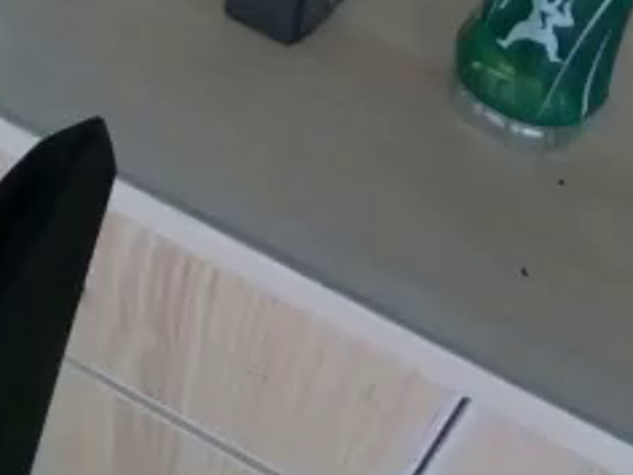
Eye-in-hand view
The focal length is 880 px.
- Depth estimate for the surface at 623,216, please.
- approx. 388 mm
- distance from camera to the surface at 124,28?
- approx. 398 mm
- Compute the depth of the surface at 221,132 in camera coordinates.
- approx. 374 mm
- distance from camera to the surface at 60,460?
- approx. 566 mm
- The surface at 379,186 — depth?
- approx. 373 mm
